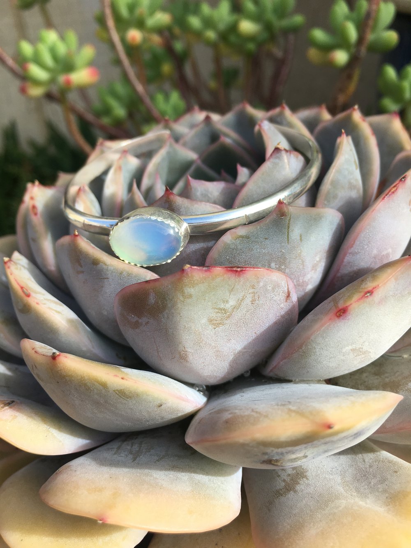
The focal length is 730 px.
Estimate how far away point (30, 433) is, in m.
0.161
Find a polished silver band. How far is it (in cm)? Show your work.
Location: (204, 218)
Opposite edges: (64, 198), (316, 176)
Size in pixels = √((316 − 64)² + (198 − 176)²) = 253 px
True size ≈ 6.4 cm
Depth = focal length × true size / size in pixels = 730 × 6.4 / 253 = 18.5 cm
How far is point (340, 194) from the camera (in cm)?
17.7
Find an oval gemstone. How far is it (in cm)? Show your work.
Location: (146, 240)
Opposite edges: (110, 238), (185, 242)
Size in pixels = √((185 − 110)² + (242 − 238)²) = 75 px
True size ≈ 1.8 cm
Depth = focal length × true size / size in pixels = 730 × 1.8 / 75 = 17.5 cm
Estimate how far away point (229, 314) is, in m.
0.156
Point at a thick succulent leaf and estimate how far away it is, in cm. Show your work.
Location: (286, 424)
Opposite edges: (185, 435), (398, 402)
Size in pixels = √((398 − 185)² + (435 − 402)²) = 216 px
True size ≈ 4.3 cm
Depth = focal length × true size / size in pixels = 730 × 4.3 / 216 = 14.5 cm
